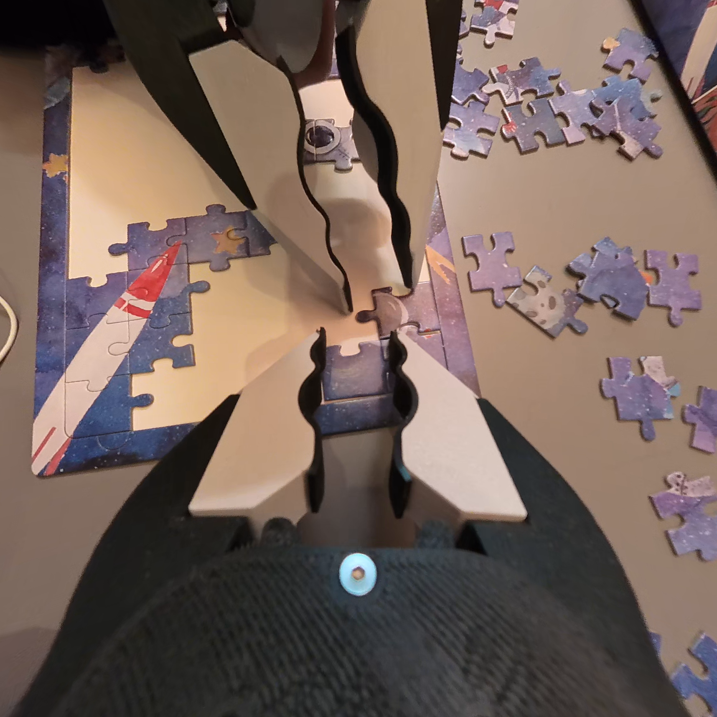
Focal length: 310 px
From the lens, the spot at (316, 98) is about 18.4 cm away.
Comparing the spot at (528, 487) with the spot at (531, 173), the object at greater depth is the spot at (531, 173).
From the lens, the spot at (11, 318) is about 15.5 cm away.
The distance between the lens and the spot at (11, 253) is 16.4 cm.
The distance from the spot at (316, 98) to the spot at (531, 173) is 13.3 cm.
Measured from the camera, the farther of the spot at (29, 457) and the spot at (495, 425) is the spot at (29, 457).
